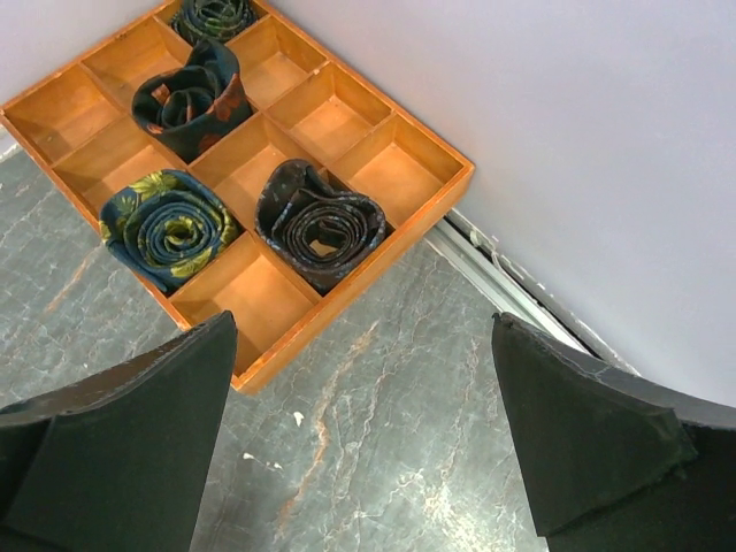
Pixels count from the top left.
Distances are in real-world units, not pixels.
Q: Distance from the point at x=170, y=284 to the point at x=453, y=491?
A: Roughly 267 mm.
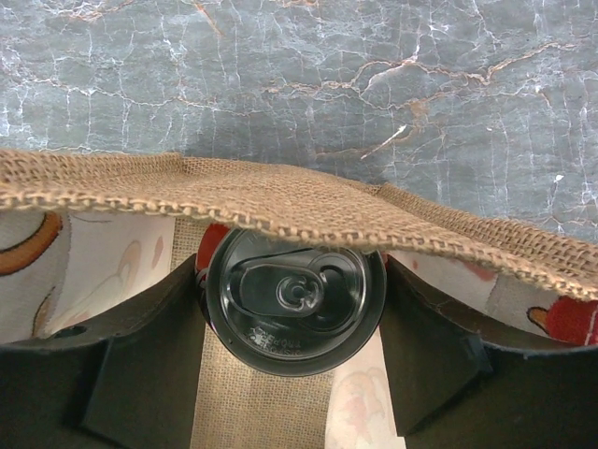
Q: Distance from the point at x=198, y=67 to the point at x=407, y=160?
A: Roughly 133 mm.
